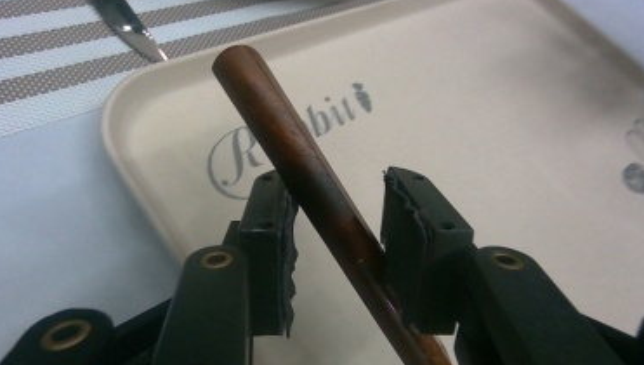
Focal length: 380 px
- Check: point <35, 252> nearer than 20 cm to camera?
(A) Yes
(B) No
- A
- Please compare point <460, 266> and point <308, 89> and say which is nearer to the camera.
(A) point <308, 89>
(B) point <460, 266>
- B
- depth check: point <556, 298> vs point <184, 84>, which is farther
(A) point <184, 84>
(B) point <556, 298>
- A
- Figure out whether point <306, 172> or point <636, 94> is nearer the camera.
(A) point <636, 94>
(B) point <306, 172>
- B
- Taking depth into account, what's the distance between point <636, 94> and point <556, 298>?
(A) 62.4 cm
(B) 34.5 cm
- B
